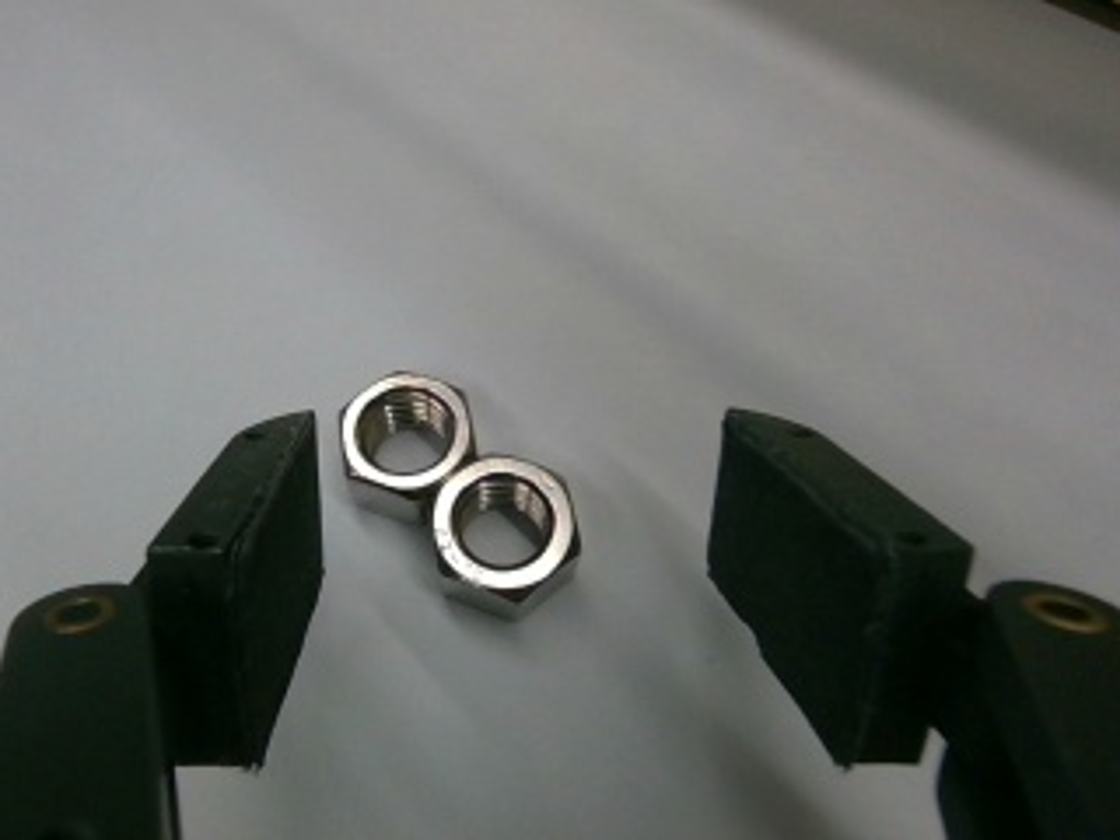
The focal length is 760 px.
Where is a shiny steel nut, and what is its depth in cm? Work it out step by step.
Location: (502, 484)
Edges: (491, 456), (521, 617)
Apparent size = √((521 − 491)² + (617 − 456)²) = 164 px
True size ≈ 2.4 cm
Depth = focal length × true size ÷ apparent size = 760 × 2.4 ÷ 164 = 11.1 cm
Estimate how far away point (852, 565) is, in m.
0.070
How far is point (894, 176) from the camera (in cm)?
15.2
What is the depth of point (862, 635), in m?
0.069
